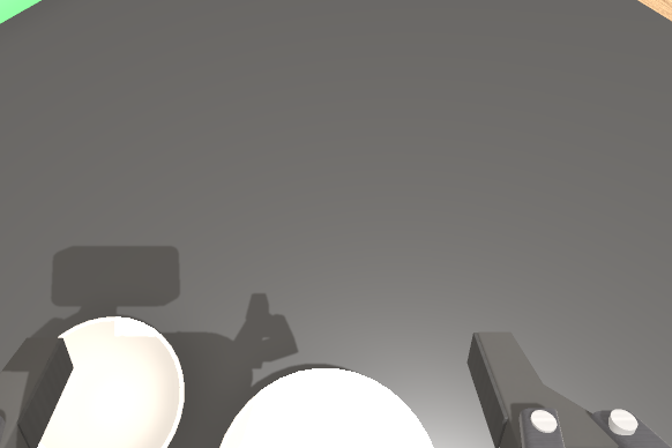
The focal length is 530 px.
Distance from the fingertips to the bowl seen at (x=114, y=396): 291 mm.
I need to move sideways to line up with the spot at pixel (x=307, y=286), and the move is 12 mm to the right.
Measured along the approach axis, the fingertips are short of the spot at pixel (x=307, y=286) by 222 mm.
